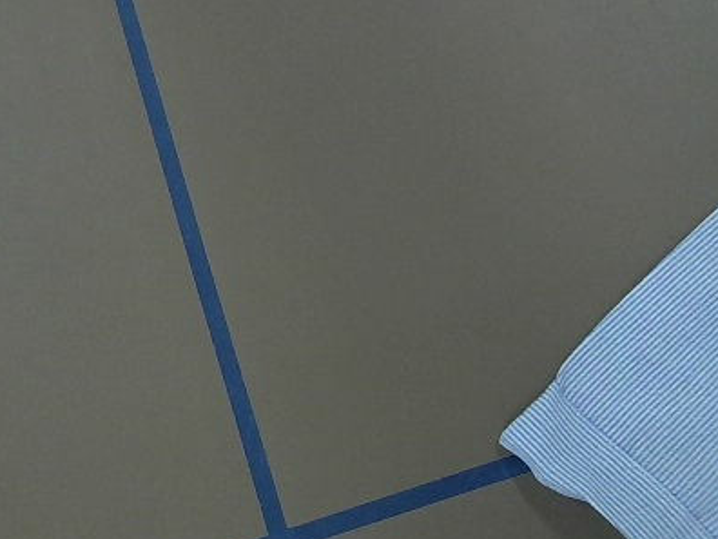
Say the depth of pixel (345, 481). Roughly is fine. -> 42 centimeters
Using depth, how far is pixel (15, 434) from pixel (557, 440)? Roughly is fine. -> 28 centimeters
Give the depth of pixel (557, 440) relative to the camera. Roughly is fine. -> 41 centimeters
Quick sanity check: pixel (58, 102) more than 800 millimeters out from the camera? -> no
